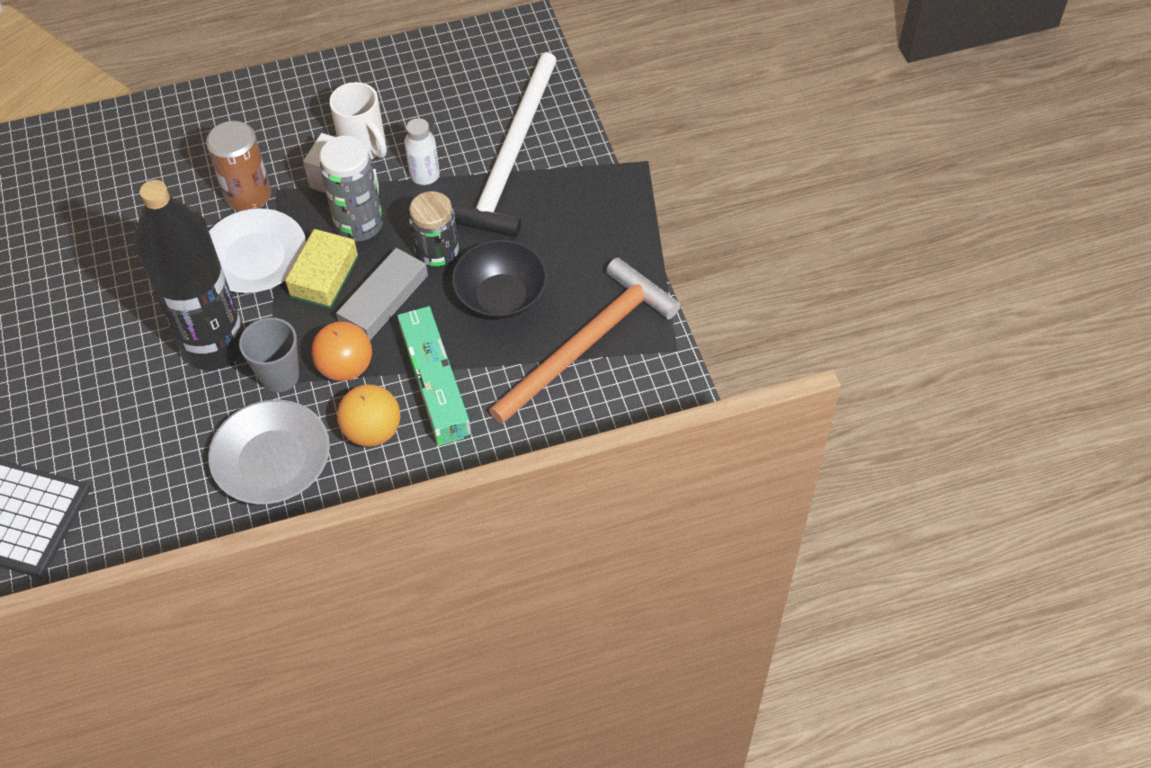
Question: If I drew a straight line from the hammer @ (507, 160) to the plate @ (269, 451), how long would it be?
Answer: The real-world distance between the hammer @ (507, 160) and the plate @ (269, 451) is approximately 0.55 m.

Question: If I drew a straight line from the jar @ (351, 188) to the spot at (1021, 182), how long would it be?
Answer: The real-world distance between the jar @ (351, 188) and the spot at (1021, 182) is approximately 1.80 m.

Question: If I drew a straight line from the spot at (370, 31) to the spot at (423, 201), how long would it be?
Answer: The real-world distance between the spot at (370, 31) and the spot at (423, 201) is approximately 1.67 m.

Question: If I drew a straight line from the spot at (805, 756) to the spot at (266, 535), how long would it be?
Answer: The real-world distance between the spot at (805, 756) and the spot at (266, 535) is approximately 1.42 m.

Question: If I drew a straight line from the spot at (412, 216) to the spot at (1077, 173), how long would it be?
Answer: The real-world distance between the spot at (412, 216) and the spot at (1077, 173) is approximately 1.85 m.

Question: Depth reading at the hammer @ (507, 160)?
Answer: Seen from the camera, the hammer @ (507, 160) lies at a depth of 2.08 m.

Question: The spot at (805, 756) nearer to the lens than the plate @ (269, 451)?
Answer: No.

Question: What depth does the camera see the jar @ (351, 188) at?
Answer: The photo places the jar @ (351, 188) at a depth of 1.94 m.

